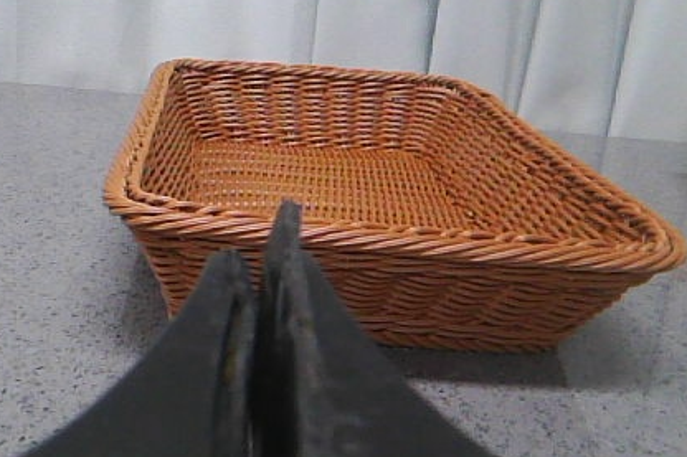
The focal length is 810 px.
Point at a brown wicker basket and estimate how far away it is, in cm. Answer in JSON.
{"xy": [392, 197], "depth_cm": 51.9}
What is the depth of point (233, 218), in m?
0.300
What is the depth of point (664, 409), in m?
0.332
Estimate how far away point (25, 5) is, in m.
0.759
